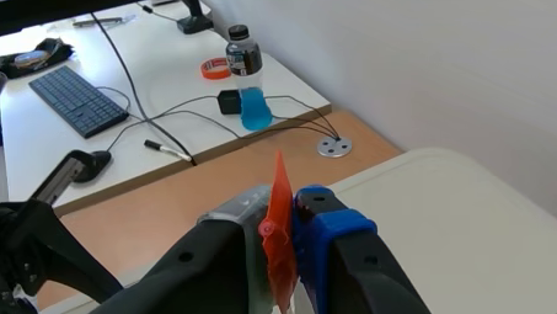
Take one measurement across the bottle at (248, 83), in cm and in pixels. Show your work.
Physical size ≈ 22.8 cm
Edges: (237, 25), (258, 130)
Apparent size = √((258 − 237)² + (130 − 25)²) = 107 px
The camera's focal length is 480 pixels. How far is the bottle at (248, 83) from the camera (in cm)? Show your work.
Distance = focal length × physical size / apparent size = 480 × 22.8 / 107 = 102.3 cm
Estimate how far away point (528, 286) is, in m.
0.46
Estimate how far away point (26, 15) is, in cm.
116.8
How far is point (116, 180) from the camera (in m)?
0.96
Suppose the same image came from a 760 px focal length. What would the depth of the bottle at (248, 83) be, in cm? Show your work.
Distance = focal length × physical size / apparent size = 760 × 22.8 / 107 = 161.9 cm
